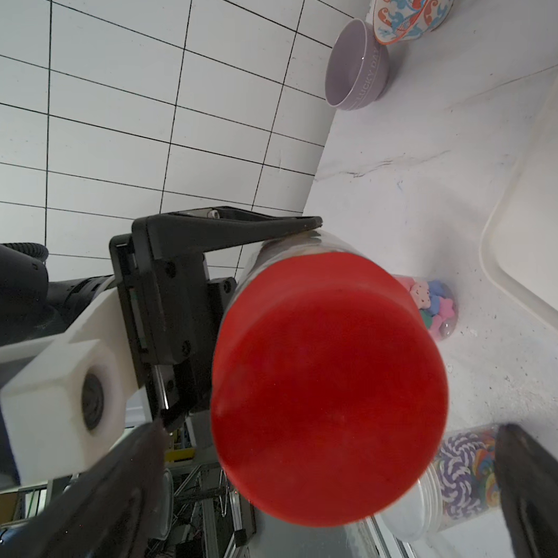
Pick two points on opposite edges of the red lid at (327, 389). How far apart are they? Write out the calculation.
True size ~ 5.7 cm
Opposite edges: (213, 389), (447, 389)
Size in pixels = 447 - 213 = 234 px
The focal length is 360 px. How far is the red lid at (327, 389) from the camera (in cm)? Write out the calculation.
Depth = focal length * true size / size in pixels = 360 * 5.7 / 234 = 8.8 cm
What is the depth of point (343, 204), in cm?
58.9
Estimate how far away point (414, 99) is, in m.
0.461
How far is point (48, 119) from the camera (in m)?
0.531
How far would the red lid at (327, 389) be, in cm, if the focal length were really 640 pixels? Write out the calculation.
Depth = focal length * true size / size in pixels = 640 * 5.7 / 234 = 15.6 cm
